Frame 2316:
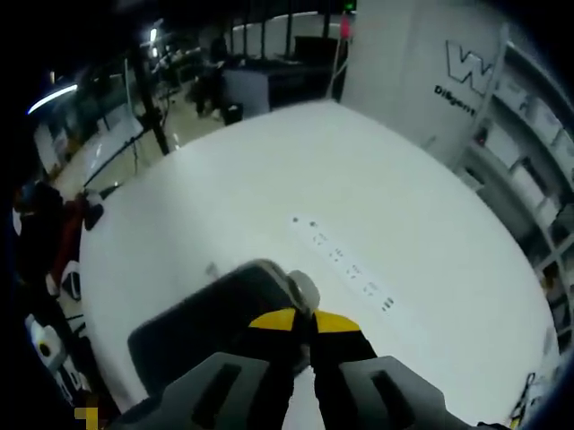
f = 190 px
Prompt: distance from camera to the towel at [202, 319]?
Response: 9.1 in

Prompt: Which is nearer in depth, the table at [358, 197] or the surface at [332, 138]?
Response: the table at [358, 197]

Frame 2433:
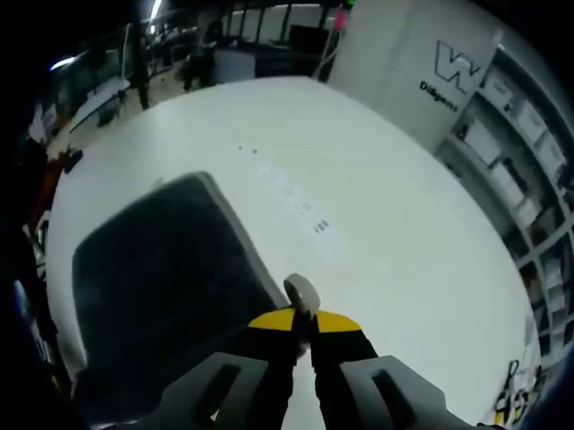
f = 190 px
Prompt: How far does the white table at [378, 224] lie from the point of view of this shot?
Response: 12.0 in

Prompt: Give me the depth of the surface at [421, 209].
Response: 13.9 in

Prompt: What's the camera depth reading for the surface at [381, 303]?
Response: 9.0 in

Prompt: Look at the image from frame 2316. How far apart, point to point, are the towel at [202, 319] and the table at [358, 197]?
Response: 15.3 in

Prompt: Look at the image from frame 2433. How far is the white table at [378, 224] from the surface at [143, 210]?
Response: 15.0 in

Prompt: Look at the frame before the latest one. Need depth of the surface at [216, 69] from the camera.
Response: 77.6 in

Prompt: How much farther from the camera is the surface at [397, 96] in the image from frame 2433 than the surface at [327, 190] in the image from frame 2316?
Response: 48.1 in

